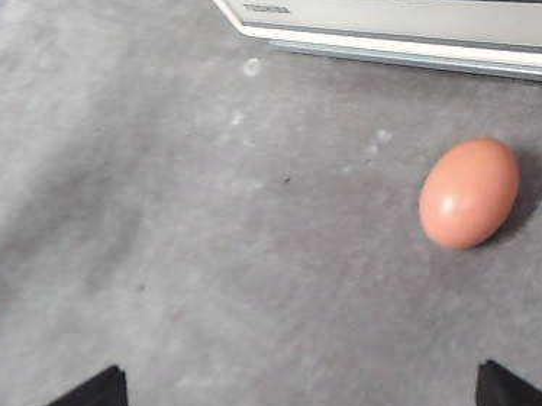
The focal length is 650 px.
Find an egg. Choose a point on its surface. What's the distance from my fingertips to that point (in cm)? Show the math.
Where the fingertips would meet: pixel (306, 384), depth ~ 12.3 cm
Egg: pixel (471, 186), depth ~ 31.1 cm
Forward = object depth - fingertip depth = 31.1 - 12.3 = 18.8 cm
Right of the fingertips ~ 8.0 cm
Down from the fingertips ~ -4.9 cm
Distance = sqrt(forward**2 + right**2 + down**2) = sqrt(18.8**2 + 8.0**2 + (-4.9)**2) = 21.0 cm
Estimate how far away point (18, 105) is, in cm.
63.4
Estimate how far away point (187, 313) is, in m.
0.406
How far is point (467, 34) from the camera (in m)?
0.349
